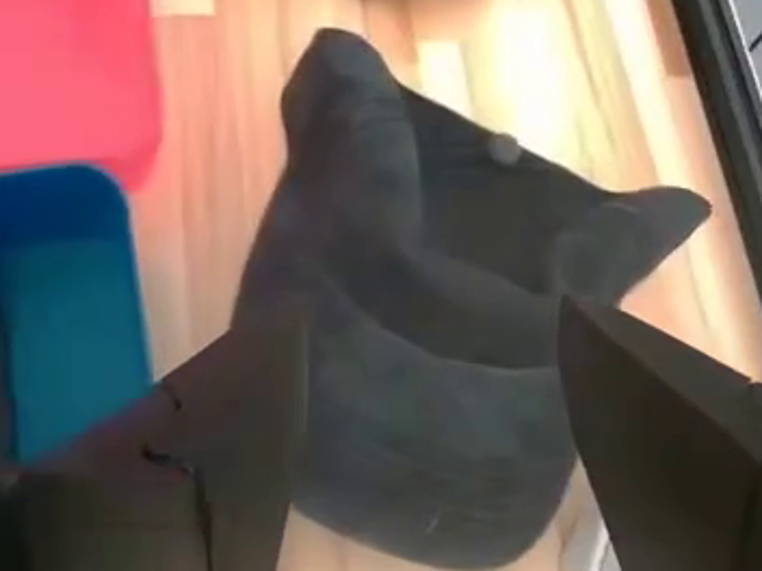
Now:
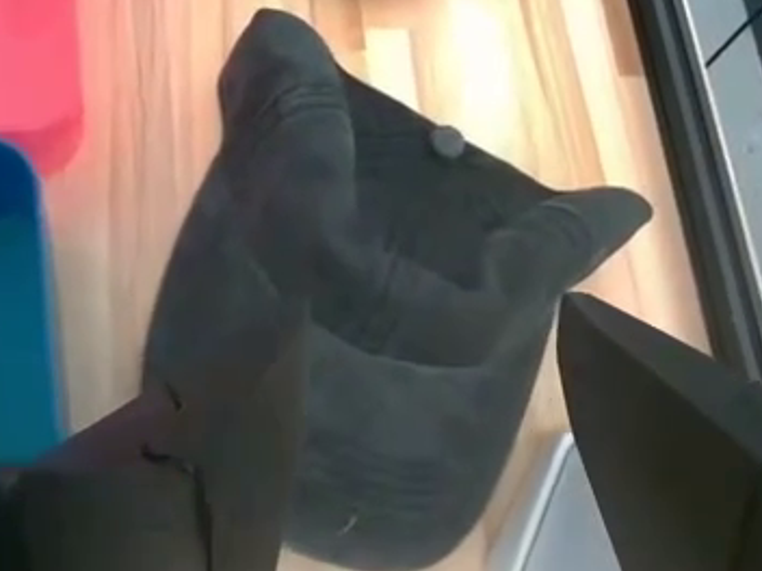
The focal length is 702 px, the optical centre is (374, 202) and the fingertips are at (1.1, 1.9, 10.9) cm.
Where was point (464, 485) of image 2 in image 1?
[538, 486]
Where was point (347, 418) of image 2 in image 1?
[423, 421]
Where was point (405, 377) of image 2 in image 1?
[479, 380]
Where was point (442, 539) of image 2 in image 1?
[519, 537]
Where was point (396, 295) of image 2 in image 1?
[465, 301]
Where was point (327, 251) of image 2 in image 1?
[398, 262]
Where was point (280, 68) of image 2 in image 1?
[344, 86]
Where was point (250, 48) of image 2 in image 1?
[313, 68]
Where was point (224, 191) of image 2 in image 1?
[294, 207]
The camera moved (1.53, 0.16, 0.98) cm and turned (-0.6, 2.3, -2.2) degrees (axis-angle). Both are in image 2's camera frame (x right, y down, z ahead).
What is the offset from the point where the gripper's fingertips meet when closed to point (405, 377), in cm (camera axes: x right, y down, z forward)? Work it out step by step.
Same point in image 1: (479, 380)
Lens distortion: small
Corrected for the turn = (479, 380) rotated by (0.6, -2.3, 2.2) degrees = (443, 375)
Disparity in x = 443 - 405 = 38 px
Pixels from centre = 443 - 374 = 69 px
Depth = (focal length * move right - pixels from centre * move ahead) / disparity = (702 * 1.53 - 69 * 0.98) / 38 = (1074.06 - 67.62) / 38 = 1006.44 / 38 = 26.5 cm
Right of the camera = (x - centre x) * depth / focal length = (405 - 374) * 26.5 / 702 = 1.2 cm
Down from the camera = (y - centre y) * depth / focal length = (377 - 202) * 26.5 / 702 = 6.6 cm
Offset = (right, down, depth) - fingertips = (1.2, 6.6, 26.5) - (1.1, 1.9, 10.9) = (0.1, 4.7, 15.6) cm
Is that point where the fingertips would close? no
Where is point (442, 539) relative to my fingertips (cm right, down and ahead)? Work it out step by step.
Same point in image 1: (519, 537)
Lens distortion: small
Corrected for the turn = (519, 537) rotated by (0.6, -2.3, 2.2) degrees = (477, 530)
Disparity in x = 477 - 442 = 35 px
Pixels from centre = 477 - 374 = 103 px
Depth = (focal length * move right - pixels from centre * move ahead) / disparity = (702 * 1.53 - 103 * 0.98) / 35 = (1074.06 - 100.94) / 35 = 973.12 / 35 = 27.8 cm
Right of the camera = (x - centre x) * depth / focal length = (442 - 374) * 27.8 / 702 = 2.7 cm
Down from the camera = (y - centre y) * depth / focal length = (539 - 202) * 27.8 / 702 = 13.3 cm
Offset = (right, down, depth) - fingertips = (2.7, 13.3, 27.8) - (1.1, 1.9, 10.9) = (1.6, 11.4, 16.9) cm
Is that point where the fingertips would close? no
